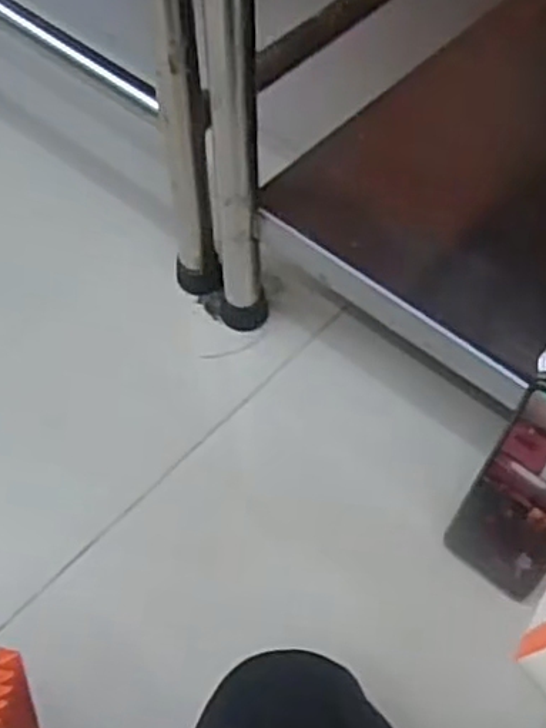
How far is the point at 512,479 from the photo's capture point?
23.49 inches

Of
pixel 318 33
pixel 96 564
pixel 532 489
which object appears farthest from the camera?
pixel 318 33

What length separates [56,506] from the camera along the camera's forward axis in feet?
4.288

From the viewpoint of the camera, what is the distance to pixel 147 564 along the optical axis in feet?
2.291

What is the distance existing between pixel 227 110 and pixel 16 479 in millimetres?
805

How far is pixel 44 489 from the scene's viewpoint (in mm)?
1287

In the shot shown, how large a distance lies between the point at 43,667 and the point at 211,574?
14.6 centimetres

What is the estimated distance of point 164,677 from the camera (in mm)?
680

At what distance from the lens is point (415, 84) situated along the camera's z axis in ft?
2.544

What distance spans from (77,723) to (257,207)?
0.408 metres

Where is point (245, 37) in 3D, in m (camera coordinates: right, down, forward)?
(-0.015, -0.199, 0.579)

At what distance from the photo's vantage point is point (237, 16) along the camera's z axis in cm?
56.7

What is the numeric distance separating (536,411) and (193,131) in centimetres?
32.7

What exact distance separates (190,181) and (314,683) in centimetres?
40.6

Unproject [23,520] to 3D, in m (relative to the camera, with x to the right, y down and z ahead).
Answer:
(-0.363, 0.233, 1.306)

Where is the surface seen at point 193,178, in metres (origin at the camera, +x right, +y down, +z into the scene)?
(-0.061, -0.142, 0.722)

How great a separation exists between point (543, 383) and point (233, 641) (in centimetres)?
32.6

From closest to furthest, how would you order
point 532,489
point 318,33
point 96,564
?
point 532,489 < point 96,564 < point 318,33

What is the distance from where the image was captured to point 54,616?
0.658m

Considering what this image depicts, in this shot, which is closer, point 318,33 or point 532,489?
point 532,489

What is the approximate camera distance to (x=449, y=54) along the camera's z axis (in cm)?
79.2

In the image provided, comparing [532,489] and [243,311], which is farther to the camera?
[243,311]

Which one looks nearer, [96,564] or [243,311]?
[96,564]
